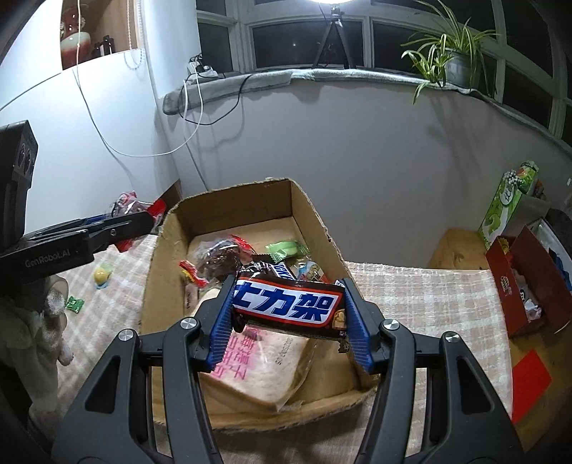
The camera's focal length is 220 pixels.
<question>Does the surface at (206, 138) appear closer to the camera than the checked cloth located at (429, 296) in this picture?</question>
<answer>Nope.</answer>
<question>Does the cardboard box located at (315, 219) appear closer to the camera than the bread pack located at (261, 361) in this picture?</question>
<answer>Nope.</answer>
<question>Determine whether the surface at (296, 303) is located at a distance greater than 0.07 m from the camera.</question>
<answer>Yep.</answer>
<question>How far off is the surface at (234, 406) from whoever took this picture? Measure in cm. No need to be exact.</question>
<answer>13 cm.</answer>
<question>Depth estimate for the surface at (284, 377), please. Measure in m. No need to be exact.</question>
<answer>0.13 m.</answer>
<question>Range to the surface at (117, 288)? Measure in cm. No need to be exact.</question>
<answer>23 cm.</answer>
